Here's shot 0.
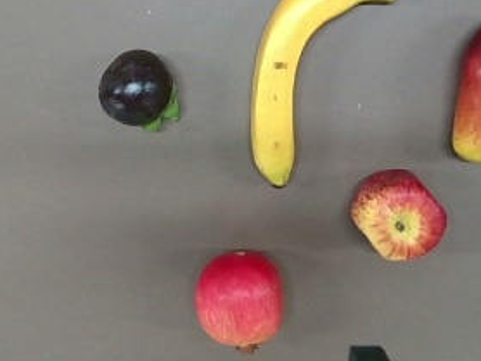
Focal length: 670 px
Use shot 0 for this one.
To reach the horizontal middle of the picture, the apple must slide left.
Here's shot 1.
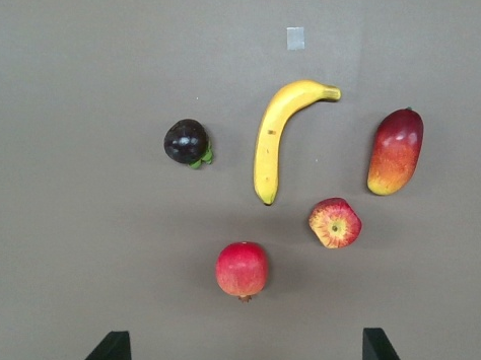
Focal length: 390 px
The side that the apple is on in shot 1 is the right.
